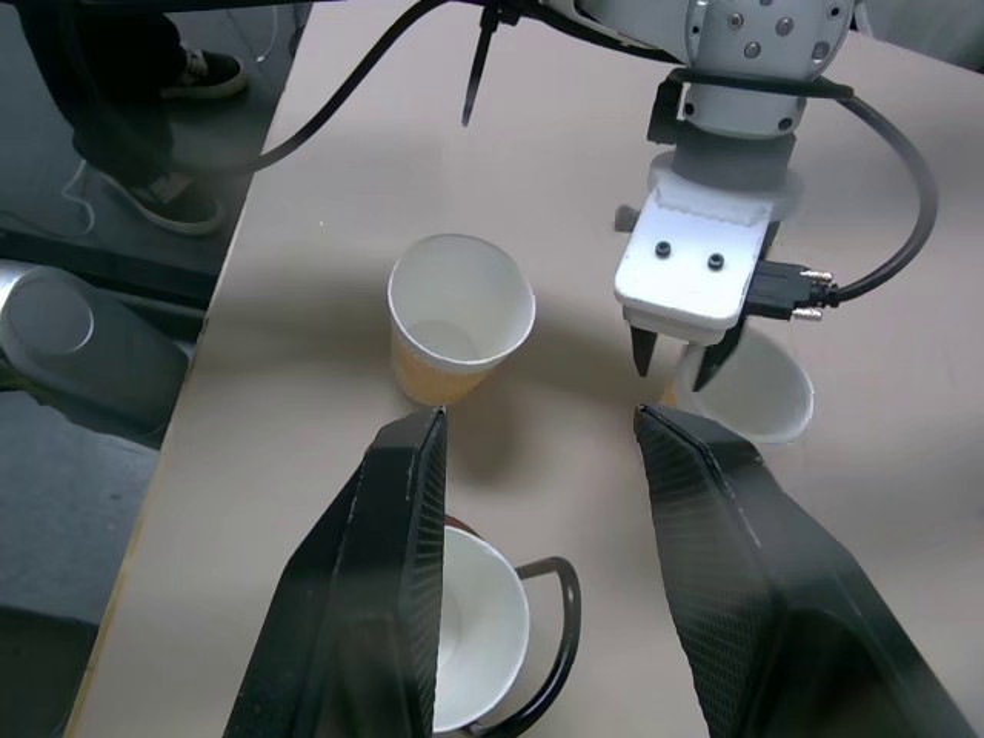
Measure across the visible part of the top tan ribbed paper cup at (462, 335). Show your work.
Real span ~ 8.0 cm
Endpoints: (456, 236), (467, 393)
Span in pixels = sqrt((467 - 456)**2 + (393 - 236)**2) = 157 px
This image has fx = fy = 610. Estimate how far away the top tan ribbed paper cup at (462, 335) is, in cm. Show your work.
Distance from the camera = focal length * real span / span in pixels = 610 * 8.0 / 157 = 31.1 cm
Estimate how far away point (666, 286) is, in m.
0.226
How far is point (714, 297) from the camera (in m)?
0.220
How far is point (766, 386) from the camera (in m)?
0.320
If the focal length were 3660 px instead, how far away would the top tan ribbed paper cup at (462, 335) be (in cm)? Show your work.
Distance from the camera = focal length * real span / span in pixels = 3660 * 8.0 / 157 = 186.5 cm
